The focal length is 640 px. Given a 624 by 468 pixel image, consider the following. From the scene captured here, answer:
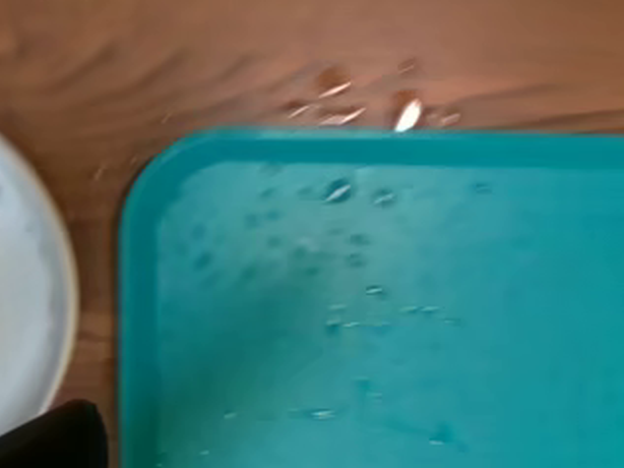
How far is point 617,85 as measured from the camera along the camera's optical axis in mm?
343

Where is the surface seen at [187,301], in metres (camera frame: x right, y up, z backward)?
(-0.055, -0.031, -0.306)

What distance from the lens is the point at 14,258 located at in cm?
28.6

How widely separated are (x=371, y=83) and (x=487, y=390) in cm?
17.1

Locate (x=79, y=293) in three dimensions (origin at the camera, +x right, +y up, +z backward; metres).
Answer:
(-0.100, -0.026, -0.302)

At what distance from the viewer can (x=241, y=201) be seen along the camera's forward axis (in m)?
0.309

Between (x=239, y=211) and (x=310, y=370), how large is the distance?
0.274 ft

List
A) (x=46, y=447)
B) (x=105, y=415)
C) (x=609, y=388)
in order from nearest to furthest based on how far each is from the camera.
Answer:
(x=46, y=447) → (x=105, y=415) → (x=609, y=388)

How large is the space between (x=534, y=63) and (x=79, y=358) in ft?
0.884

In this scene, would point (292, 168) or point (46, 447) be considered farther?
point (292, 168)

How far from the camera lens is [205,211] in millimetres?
306

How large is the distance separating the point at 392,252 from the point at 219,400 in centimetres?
10.7

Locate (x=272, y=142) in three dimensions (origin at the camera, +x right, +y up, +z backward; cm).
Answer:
(-1.7, 4.3, -30.3)

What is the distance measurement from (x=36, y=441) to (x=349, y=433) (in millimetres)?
248

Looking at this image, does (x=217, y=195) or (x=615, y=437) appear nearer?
(x=217, y=195)

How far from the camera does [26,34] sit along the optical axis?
11.69 inches

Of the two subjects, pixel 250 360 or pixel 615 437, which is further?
pixel 615 437

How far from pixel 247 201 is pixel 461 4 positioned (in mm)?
153

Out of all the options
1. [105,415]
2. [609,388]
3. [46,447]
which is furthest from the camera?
[609,388]

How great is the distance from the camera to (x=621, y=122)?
343 millimetres

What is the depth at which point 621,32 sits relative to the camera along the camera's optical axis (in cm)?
34.4

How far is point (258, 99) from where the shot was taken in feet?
1.026

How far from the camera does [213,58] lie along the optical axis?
0.309 m
